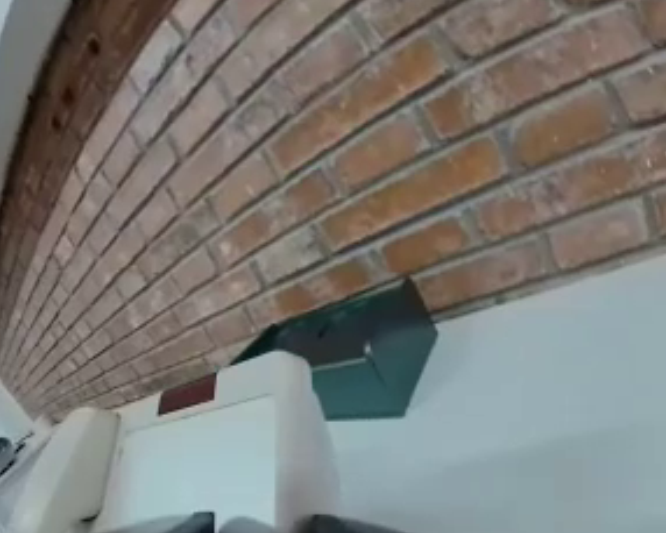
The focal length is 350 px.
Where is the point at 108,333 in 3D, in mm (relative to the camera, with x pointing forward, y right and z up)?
(801, -592, -161)

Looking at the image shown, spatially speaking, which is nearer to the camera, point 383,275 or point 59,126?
point 383,275

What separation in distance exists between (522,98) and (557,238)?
0.149 m

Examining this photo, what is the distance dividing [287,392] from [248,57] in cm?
44.3

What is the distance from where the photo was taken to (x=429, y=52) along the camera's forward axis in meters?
0.360

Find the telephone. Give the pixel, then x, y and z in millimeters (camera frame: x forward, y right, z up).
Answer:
[213, 452], at (109, -42, -67)

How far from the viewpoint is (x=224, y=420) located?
11.5 cm

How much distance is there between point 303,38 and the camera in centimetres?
39.2

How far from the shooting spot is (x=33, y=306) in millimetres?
936

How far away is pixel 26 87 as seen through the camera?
1.588 feet

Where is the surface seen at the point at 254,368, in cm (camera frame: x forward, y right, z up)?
(12.3, -2.8, -3.7)

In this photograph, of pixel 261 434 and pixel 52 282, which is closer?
pixel 261 434

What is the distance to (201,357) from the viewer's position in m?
0.683

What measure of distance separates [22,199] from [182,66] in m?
0.649

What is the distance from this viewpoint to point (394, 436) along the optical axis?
0.300m

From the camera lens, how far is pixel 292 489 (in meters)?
0.095

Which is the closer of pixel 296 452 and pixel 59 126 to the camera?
pixel 296 452

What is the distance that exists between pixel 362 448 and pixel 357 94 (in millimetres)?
375
